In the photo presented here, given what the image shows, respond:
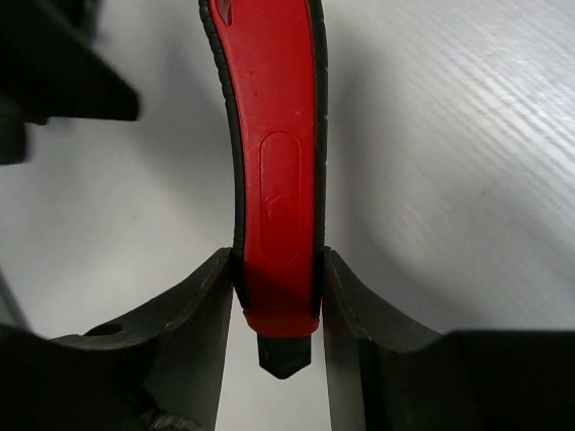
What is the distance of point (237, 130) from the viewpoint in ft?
0.420

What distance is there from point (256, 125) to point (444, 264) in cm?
12.3

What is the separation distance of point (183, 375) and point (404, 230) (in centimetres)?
15.2

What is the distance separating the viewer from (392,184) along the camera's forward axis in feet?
0.672

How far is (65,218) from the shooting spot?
1.181 feet

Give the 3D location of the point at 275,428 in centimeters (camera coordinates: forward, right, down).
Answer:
(25.9, -0.8, 14.0)

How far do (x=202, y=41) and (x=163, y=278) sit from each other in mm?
171

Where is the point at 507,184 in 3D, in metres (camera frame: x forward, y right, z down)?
(0.177, 0.100, -0.014)

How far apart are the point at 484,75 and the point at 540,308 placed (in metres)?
0.109

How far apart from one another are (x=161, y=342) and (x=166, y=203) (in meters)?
0.237

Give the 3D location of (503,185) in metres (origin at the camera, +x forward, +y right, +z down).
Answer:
(0.178, 0.099, -0.014)

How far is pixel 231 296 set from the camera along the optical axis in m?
0.132

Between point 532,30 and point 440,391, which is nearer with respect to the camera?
point 440,391

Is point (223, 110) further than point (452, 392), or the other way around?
point (223, 110)

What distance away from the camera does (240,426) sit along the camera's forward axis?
0.274 metres

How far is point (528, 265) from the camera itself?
176 mm

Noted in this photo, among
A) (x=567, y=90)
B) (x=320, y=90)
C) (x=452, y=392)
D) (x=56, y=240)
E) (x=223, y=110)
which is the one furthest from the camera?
(x=56, y=240)

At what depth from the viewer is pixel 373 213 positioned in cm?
21.2

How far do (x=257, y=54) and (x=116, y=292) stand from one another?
0.271 metres

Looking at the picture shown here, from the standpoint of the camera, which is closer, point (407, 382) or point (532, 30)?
point (407, 382)

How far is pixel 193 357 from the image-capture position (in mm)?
84

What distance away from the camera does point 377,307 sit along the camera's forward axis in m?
0.090

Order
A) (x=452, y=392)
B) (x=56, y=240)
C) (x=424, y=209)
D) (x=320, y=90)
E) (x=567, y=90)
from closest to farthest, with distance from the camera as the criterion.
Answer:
(x=452, y=392), (x=320, y=90), (x=567, y=90), (x=424, y=209), (x=56, y=240)
